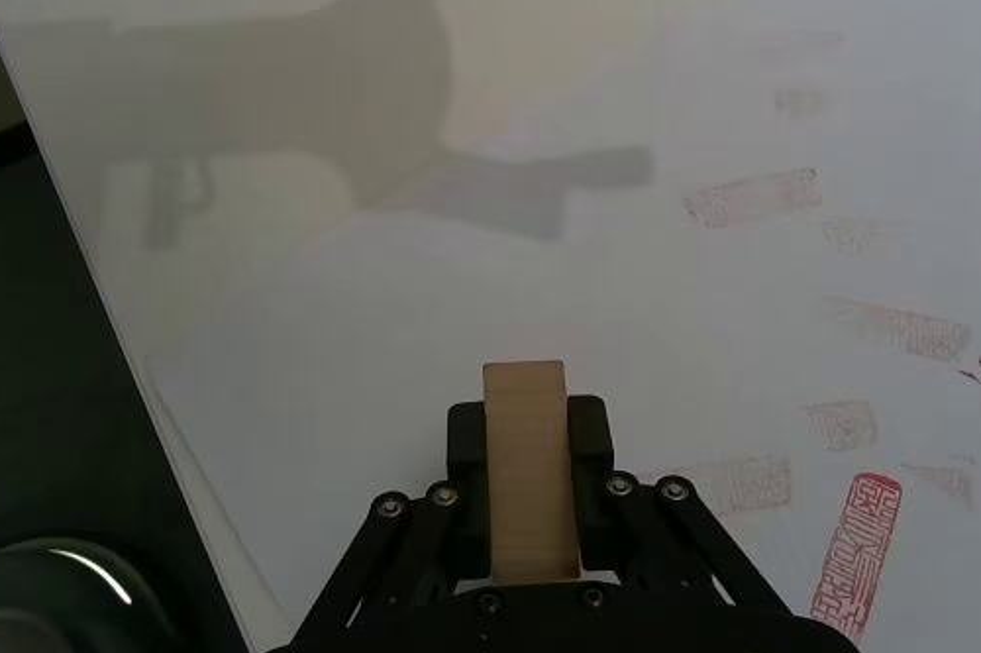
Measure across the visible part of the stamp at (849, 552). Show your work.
Actual size ≈ 1.2 cm
Endpoints: (831, 547), (884, 562)
Apparent size = √((884 − 831)² + (562 − 547)²) = 55 px
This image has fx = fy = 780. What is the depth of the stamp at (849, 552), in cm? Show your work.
Distance = focal length × actual size ÷ apparent size = 780 × 1.2 ÷ 55 = 17.0 cm
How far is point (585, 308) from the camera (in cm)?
20.7
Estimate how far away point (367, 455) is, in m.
0.192
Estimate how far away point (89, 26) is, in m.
0.252
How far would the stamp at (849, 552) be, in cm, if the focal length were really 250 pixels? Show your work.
Distance = focal length × actual size ÷ apparent size = 250 × 1.2 ÷ 55 = 5.5 cm
